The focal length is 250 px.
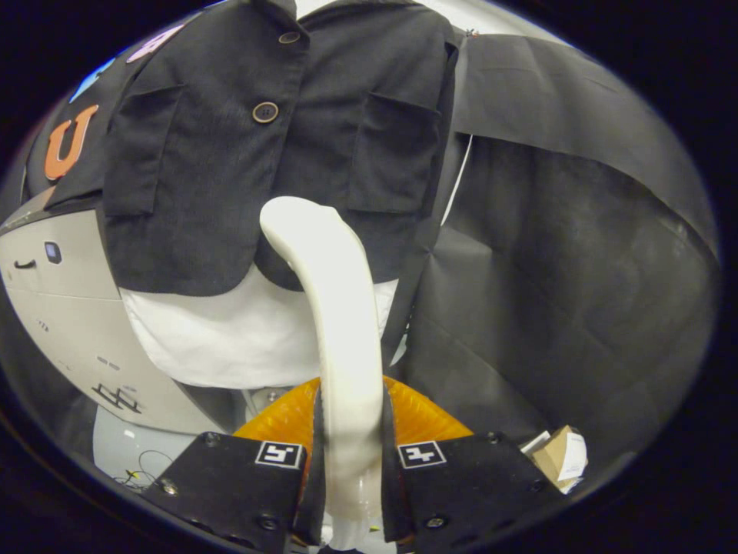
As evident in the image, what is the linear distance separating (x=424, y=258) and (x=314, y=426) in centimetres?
87.0

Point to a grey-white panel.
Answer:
[65, 308]

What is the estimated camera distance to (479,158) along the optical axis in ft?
2.163

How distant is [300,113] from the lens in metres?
0.176

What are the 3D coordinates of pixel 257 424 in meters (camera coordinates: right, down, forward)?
(-0.045, 0.071, 0.077)

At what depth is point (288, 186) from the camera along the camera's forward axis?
0.215m

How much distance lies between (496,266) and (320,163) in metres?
0.627

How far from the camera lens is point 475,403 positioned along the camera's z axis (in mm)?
695

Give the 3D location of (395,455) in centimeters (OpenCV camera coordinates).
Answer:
(1.0, 6.9, 6.2)

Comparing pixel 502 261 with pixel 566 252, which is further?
pixel 502 261

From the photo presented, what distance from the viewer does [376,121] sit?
208mm

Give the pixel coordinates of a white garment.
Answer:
(227,339)

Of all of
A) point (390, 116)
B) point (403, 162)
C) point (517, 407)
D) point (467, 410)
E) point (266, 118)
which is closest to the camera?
point (266, 118)

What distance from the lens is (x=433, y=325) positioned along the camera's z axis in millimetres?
894

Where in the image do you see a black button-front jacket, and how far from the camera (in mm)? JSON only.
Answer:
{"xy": [220, 155], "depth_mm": 166}

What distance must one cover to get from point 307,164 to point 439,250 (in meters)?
0.720

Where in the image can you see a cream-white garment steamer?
(343, 322)

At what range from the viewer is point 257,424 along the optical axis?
7.7 cm

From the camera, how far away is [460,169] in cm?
74.5

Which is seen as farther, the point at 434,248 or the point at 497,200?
the point at 434,248

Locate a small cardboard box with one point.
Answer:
(560,458)

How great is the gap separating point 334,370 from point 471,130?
2.664ft
